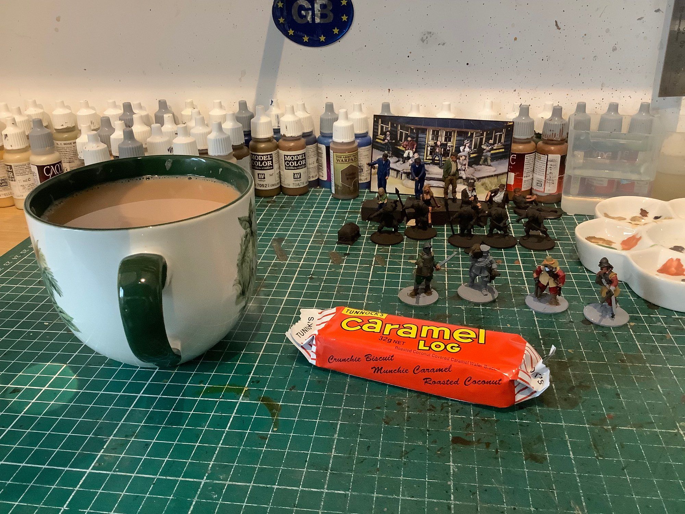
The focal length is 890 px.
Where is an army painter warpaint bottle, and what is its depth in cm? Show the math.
Pixel: (550, 159)
Endpoints: (545, 203), (557, 105)
Size in the image = √((557 − 545)² + (203 − 105)²) = 99 px
Physical size ≈ 7.5 cm
Distance from the camera = focal length × physical size / size in the image = 890 × 7.5 / 99 = 67.4 cm
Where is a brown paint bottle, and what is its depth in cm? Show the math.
Pixel: (292, 155)
Endpoints: (288, 105), (295, 195)
Size in the image = √((295 − 288)² + (195 − 105)²) = 90 px
Physical size ≈ 7.3 cm
Distance from the camera = focal length × physical size / size in the image = 890 × 7.3 / 90 = 72.2 cm
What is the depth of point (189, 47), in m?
0.750
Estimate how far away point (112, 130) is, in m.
0.712
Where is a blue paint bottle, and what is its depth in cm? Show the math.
Pixel: (325, 144)
Endpoints: (323, 186), (328, 101)
Size in the image = √((328 − 323)² + (186 − 101)²) = 85 px
Physical size ≈ 6.9 cm
Distance from the camera = focal length × physical size / size in the image = 890 × 6.9 / 85 = 72.2 cm
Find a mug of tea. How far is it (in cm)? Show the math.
Pixel: (147, 254)
Endpoints: (32, 242), (256, 262)
Size in the image = √((256 − 32)² + (262 − 242)²) = 225 px
Physical size ≈ 12.1 cm
Distance from the camera = focal length × physical size / size in the image = 890 × 12.1 / 225 = 47.9 cm
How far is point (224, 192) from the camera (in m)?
0.522
